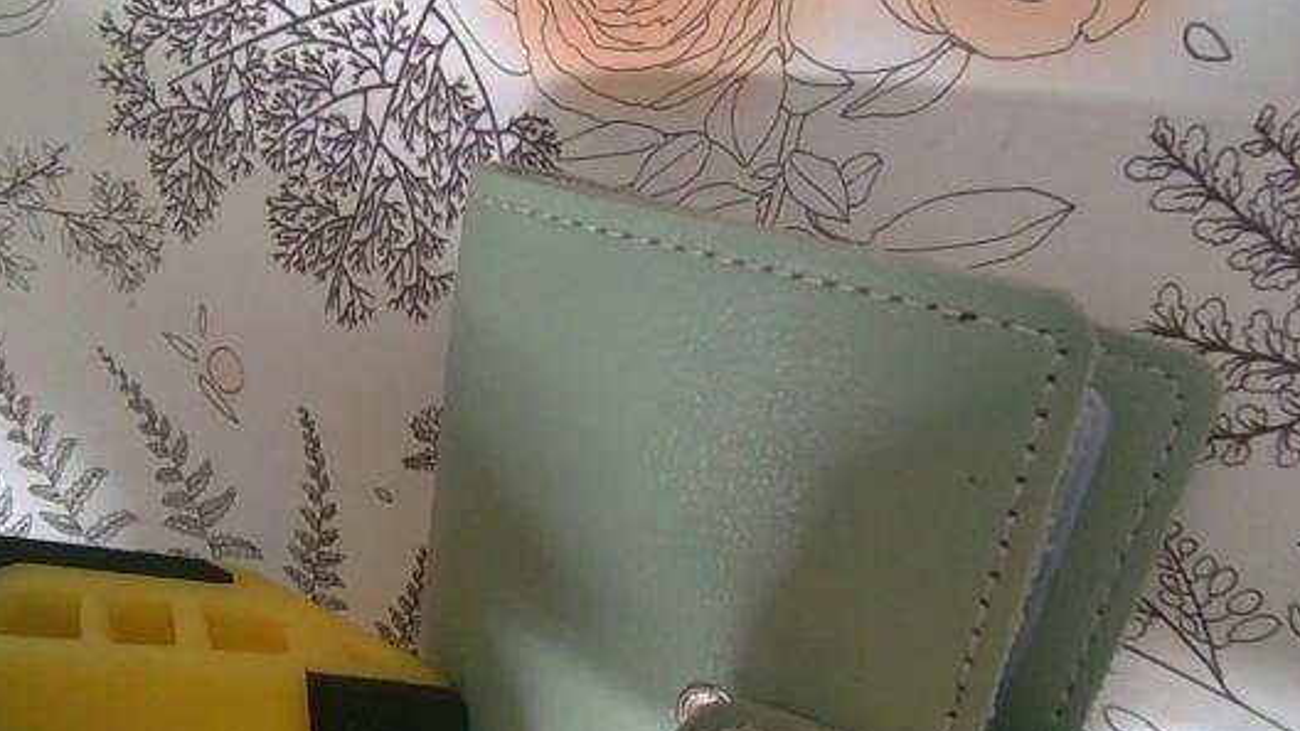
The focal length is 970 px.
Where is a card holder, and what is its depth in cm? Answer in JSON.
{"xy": [759, 466], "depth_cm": 9.4}
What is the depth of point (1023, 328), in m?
0.078
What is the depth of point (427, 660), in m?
0.134
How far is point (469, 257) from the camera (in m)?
0.113
